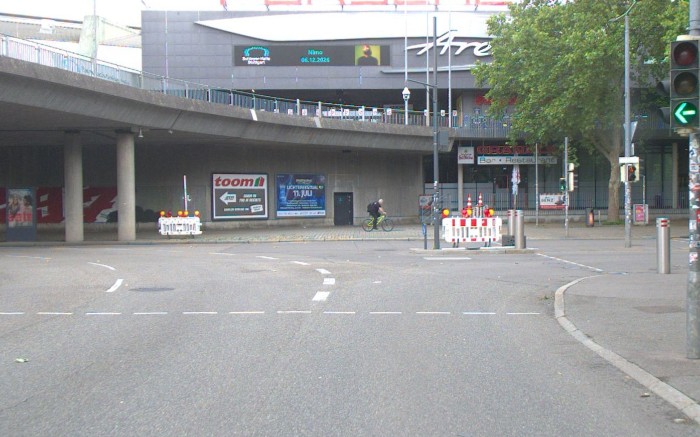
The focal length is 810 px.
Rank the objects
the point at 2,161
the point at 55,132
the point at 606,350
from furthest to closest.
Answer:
1. the point at 2,161
2. the point at 55,132
3. the point at 606,350

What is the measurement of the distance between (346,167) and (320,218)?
12.5ft

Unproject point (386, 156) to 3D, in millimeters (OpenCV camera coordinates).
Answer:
(2556, -4120, 56425)

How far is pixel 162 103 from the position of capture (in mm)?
38782

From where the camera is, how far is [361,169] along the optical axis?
181 feet

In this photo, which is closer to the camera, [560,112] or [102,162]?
[560,112]

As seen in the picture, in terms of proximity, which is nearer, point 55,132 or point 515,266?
point 515,266

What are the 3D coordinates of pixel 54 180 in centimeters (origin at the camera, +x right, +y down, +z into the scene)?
(-1739, -215, 4920)

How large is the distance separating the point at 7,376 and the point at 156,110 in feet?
106

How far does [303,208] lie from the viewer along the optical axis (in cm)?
5256

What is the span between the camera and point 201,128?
42403 mm

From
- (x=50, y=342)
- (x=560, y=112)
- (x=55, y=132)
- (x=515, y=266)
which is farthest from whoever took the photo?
(x=560, y=112)

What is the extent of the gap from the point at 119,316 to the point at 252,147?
39172 millimetres

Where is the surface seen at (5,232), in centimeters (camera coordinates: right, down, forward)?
(-2026, 77, 4929)

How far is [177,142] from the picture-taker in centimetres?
4705

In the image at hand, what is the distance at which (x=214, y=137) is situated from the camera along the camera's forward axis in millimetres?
44010

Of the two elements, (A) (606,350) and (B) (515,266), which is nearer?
(A) (606,350)

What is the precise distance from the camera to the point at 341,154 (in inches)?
2136

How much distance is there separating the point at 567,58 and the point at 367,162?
1755 cm

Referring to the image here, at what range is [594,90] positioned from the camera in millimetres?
44403

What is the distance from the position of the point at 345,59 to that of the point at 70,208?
1156 inches

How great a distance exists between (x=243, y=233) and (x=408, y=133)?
41.8 ft

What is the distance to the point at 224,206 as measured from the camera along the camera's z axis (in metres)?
49.5
